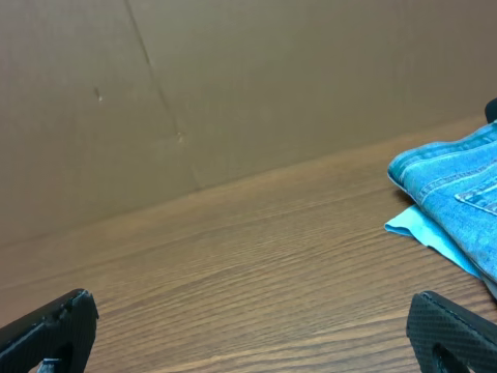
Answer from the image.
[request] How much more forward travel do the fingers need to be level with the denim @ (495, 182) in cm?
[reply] 22.9
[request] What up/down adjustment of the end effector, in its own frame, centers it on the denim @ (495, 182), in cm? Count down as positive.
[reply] 6.3
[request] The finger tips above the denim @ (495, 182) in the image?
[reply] no
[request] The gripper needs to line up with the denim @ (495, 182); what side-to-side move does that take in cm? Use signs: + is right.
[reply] 23.8
